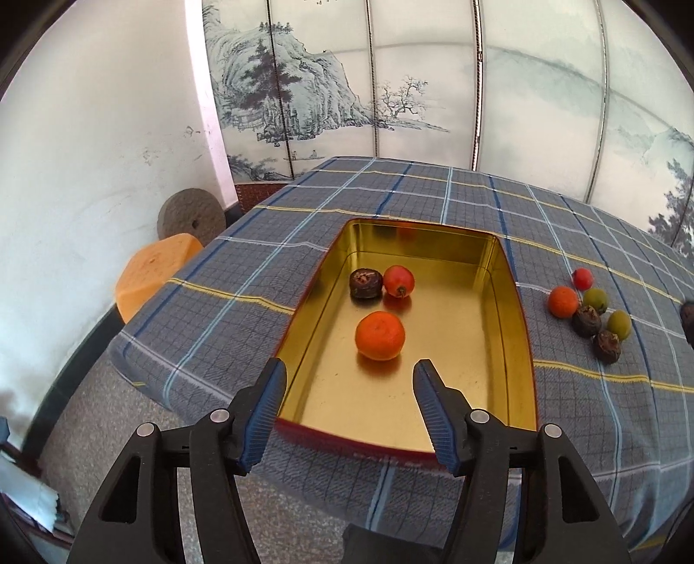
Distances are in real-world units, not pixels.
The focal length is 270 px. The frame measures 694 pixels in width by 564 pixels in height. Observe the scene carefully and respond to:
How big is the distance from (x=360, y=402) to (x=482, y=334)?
13.1 centimetres

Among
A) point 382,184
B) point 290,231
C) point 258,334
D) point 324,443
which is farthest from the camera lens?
point 382,184

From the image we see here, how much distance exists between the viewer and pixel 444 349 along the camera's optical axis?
0.221 meters

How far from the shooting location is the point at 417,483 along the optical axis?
0.142 meters

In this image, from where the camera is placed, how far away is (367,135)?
109.0cm

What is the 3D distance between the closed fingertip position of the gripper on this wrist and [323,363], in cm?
9.5

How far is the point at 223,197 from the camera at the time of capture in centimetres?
163.1

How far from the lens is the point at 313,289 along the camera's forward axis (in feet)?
0.738

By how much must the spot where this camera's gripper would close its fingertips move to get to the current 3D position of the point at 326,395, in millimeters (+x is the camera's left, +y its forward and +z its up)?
(17, 68, -45)

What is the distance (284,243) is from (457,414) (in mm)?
336

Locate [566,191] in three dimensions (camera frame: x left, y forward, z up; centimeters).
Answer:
(-83.0, 70.1, 38.8)

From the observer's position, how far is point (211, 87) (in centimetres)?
108.3

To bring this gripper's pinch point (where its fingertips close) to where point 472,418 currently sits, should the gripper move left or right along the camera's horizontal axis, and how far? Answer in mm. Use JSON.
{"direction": "right", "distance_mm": 40}

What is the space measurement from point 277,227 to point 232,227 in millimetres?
87

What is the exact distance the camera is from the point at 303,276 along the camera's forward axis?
12.03 inches

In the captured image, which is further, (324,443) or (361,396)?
(361,396)

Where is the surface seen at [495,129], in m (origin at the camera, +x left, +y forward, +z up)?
(-0.517, 0.700, 0.577)

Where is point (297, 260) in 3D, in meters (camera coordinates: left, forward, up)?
(0.063, 0.329, 0.041)

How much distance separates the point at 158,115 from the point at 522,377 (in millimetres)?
1767

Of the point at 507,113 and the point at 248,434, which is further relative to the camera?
the point at 507,113

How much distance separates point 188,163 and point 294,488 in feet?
5.706

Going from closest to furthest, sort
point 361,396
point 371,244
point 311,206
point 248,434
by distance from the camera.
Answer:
point 248,434
point 361,396
point 371,244
point 311,206

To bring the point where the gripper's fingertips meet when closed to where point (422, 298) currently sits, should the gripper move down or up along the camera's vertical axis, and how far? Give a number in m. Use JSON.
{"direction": "up", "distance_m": 0.030}

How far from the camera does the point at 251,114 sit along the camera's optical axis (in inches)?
46.13

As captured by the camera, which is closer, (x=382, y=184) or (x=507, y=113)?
(x=382, y=184)

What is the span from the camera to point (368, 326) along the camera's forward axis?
0.206 metres

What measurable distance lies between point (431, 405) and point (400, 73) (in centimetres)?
117.6
